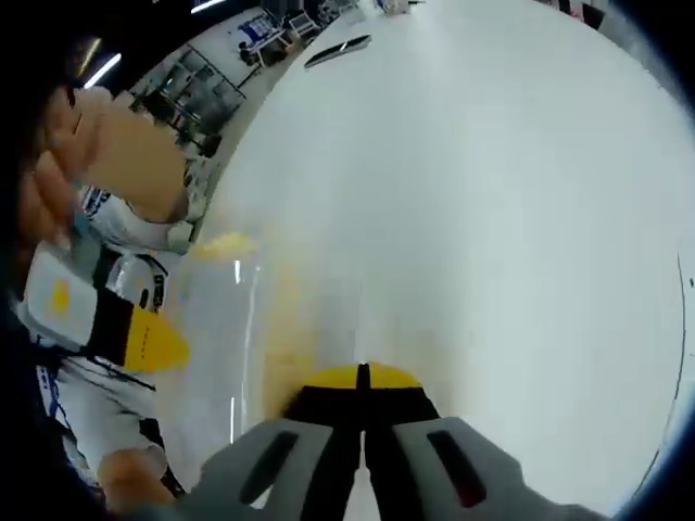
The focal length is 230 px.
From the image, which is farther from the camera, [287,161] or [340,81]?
[340,81]

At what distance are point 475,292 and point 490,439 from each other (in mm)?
89

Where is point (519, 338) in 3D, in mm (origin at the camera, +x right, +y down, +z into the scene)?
(88, 41, 99)

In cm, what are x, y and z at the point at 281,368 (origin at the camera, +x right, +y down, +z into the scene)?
(-5.9, 7.9, 15.3)

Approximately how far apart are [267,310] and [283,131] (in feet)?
0.815

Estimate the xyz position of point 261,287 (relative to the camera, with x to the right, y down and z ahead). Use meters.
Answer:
(-0.087, 0.020, 0.188)

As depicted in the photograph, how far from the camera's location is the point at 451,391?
106 mm

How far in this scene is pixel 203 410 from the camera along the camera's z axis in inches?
7.00

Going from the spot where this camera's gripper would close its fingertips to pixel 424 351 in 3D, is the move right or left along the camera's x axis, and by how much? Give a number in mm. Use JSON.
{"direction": "right", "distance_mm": 25}

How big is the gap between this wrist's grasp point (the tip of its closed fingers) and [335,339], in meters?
0.033

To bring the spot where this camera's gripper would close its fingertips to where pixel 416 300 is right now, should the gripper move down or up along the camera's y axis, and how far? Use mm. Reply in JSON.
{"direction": "up", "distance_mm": 34}

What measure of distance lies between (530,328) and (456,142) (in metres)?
0.145

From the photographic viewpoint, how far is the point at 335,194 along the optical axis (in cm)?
18.6

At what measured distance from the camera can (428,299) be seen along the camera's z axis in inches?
5.08

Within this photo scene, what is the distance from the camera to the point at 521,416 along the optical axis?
0.268 feet

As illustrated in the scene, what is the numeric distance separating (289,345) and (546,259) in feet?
0.602

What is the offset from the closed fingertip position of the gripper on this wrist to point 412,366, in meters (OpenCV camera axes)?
(0.018, 0.003, -0.008)

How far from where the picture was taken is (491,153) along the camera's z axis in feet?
0.452

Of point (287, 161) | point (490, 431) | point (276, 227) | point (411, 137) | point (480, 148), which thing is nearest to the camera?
point (490, 431)

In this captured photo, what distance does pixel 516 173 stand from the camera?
0.125 meters

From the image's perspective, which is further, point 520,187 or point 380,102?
point 380,102

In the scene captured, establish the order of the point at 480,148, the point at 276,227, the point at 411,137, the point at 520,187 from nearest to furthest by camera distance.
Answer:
the point at 520,187 < the point at 480,148 < the point at 411,137 < the point at 276,227

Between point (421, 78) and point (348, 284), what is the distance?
251 millimetres

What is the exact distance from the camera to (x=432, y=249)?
0.450 feet

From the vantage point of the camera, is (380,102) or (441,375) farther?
(380,102)

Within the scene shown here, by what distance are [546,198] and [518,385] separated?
120 millimetres

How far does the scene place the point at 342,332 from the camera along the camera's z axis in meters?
0.144
